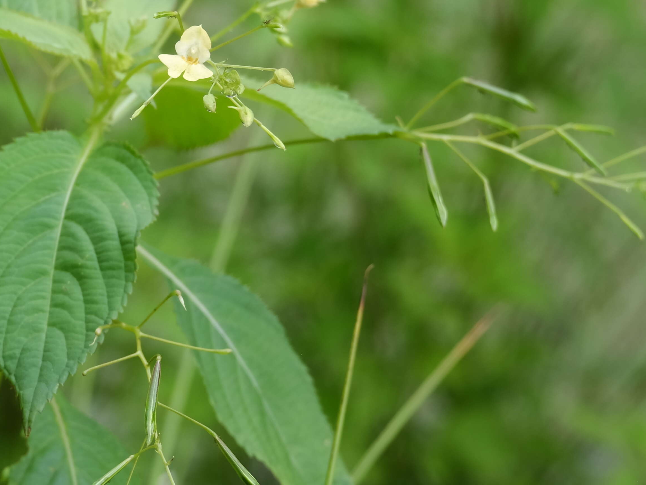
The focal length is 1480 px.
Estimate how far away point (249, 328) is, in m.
0.377
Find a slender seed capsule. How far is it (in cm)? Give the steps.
Location: (153, 402)
Opposite edges: (149, 442), (157, 356)
Size in the image = sqrt((157 - 149)**2 + (442 - 356)**2) = 86 px
Actual size ~ 1.9 cm
Depth = focal length * actual size / size in the image = 1480 * 1.9 / 86 = 32.7 cm
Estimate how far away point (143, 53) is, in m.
0.391
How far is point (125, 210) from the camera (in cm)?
33.9
